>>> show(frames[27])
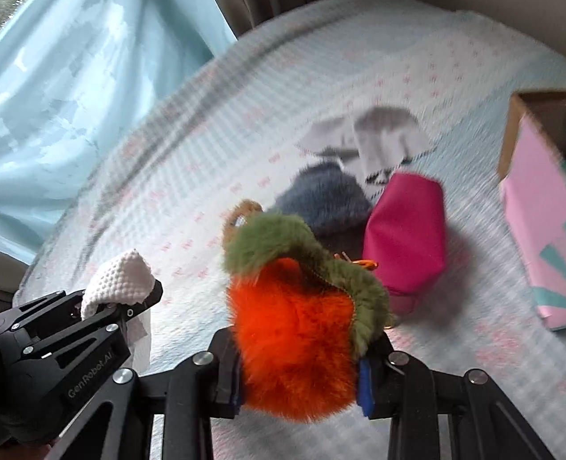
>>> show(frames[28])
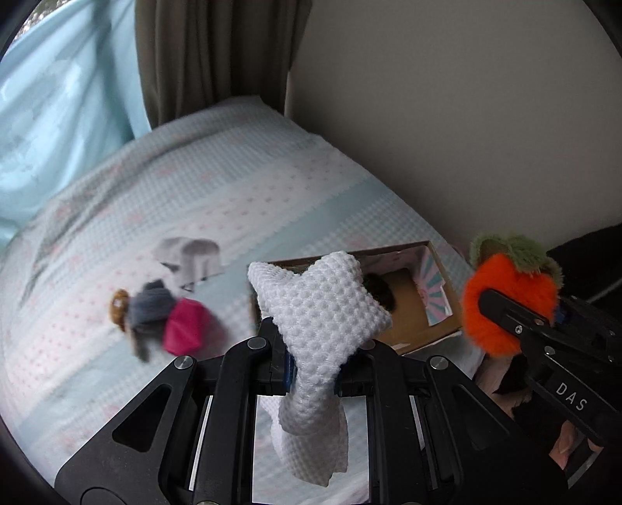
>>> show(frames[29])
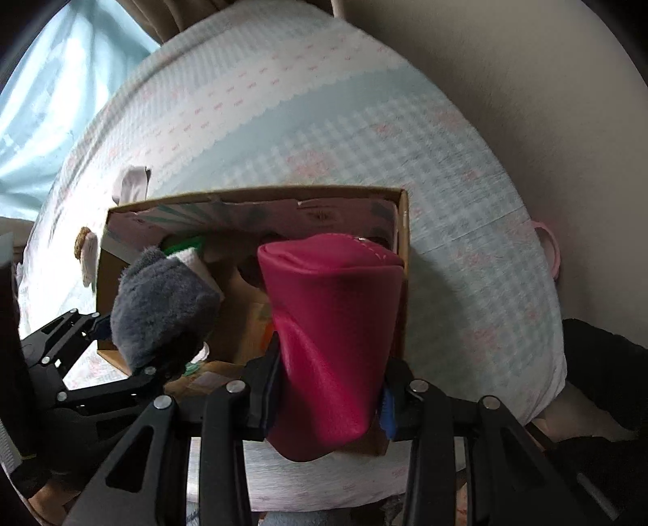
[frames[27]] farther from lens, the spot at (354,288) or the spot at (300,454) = the spot at (300,454)
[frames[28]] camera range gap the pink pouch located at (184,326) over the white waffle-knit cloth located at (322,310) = 23.9 centimetres
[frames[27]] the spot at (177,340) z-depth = 27.4 centimetres
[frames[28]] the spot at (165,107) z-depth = 60.0 centimetres
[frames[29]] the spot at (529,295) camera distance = 20.3 centimetres
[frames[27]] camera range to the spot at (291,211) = 21.5 centimetres
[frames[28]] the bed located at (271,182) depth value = 56.5 centimetres
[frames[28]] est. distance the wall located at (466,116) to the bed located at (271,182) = 52.8 centimetres
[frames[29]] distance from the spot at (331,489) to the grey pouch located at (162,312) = 27.6 centimetres
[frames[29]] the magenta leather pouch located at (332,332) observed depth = 7.8 centimetres
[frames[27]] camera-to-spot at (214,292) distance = 28.4 centimetres
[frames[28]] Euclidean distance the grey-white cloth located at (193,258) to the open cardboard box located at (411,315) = 43.9 centimetres
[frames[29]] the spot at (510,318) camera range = 20.5 centimetres
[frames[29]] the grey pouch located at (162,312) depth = 11.8 centimetres
